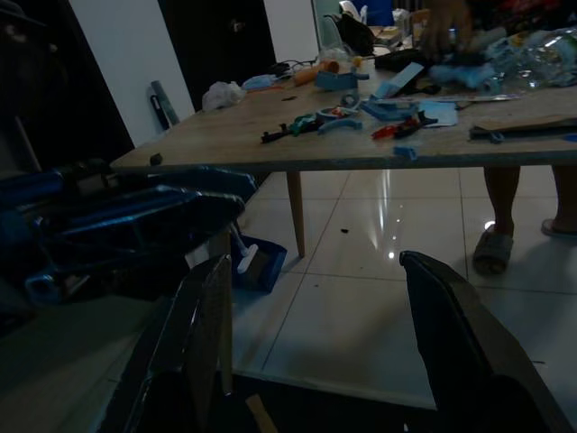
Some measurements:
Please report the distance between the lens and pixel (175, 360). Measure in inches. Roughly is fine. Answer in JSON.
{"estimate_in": 3}
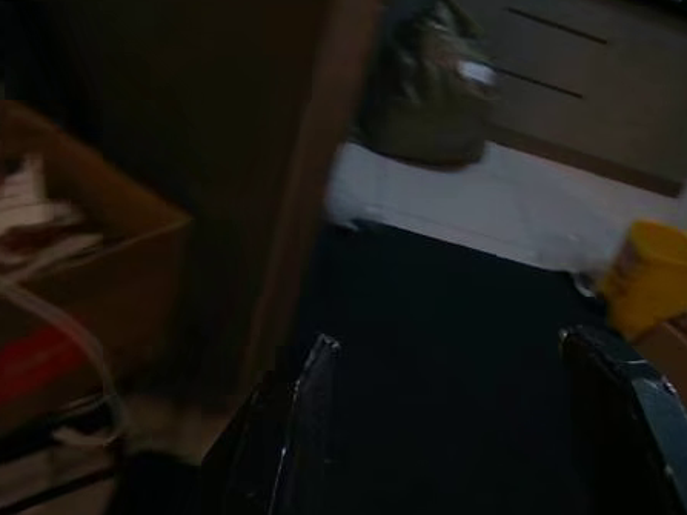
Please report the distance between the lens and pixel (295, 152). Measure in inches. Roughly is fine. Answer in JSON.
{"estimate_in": 33}
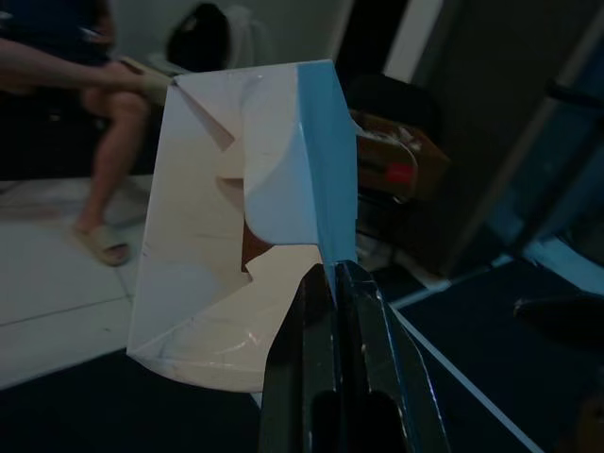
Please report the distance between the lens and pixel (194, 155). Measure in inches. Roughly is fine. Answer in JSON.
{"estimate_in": 6}
